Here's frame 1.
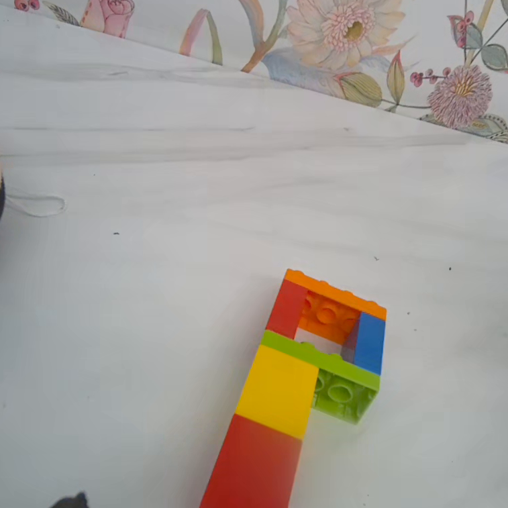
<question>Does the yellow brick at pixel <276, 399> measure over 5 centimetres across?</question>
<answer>No.</answer>
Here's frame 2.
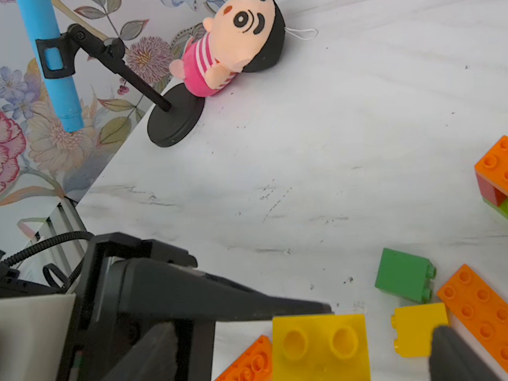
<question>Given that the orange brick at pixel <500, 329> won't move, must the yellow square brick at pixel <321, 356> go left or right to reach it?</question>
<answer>Right.</answer>
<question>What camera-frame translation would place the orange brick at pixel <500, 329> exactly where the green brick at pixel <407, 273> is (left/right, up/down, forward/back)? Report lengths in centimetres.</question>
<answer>Left by 5.1 centimetres / up by 2.2 centimetres / forward by 4.3 centimetres.</answer>
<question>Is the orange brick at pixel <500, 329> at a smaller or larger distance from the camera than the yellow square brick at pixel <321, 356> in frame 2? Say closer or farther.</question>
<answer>Farther.</answer>
